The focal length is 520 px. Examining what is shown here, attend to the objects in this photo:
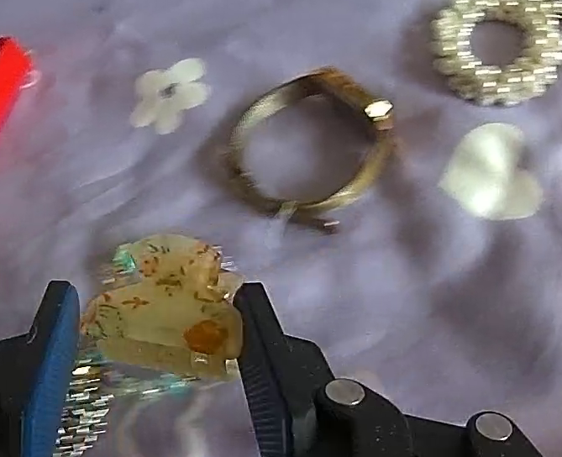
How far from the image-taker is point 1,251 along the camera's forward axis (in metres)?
0.220

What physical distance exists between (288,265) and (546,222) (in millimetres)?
92

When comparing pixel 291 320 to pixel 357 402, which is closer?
pixel 357 402

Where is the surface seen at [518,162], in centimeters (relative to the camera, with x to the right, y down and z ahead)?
(8.8, -2.1, 17.3)

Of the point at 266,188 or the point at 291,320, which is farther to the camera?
the point at 266,188

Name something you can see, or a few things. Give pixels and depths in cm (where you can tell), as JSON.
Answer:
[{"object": "gold watch", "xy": [308, 149], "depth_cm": 20.1}, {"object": "pearl bracelet", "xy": [501, 49]}]

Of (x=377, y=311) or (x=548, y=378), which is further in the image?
(x=377, y=311)

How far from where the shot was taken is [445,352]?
150 mm

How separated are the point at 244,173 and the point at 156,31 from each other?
0.116 meters

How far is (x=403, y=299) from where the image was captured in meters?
0.164

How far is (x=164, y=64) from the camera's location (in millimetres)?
245

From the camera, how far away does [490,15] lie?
0.200 metres

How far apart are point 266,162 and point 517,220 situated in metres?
0.098

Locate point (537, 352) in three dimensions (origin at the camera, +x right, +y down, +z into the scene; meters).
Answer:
(0.078, 0.038, 0.139)

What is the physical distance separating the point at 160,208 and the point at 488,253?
0.128 metres

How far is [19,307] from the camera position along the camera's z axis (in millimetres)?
200

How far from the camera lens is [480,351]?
0.481 feet

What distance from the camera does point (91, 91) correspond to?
0.844 feet
